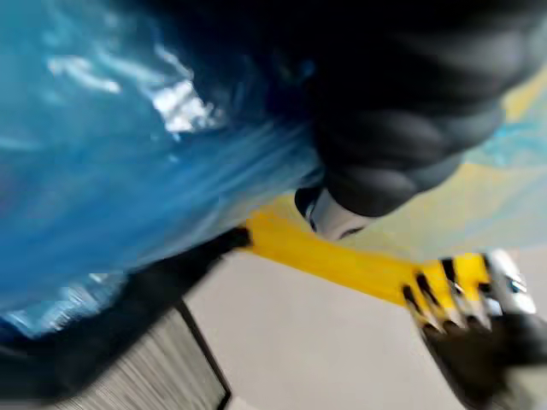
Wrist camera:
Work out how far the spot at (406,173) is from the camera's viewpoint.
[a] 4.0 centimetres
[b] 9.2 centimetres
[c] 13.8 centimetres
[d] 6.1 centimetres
d
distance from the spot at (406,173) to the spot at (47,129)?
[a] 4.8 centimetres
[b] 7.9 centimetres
b
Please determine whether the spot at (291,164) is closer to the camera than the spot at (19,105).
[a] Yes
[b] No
b
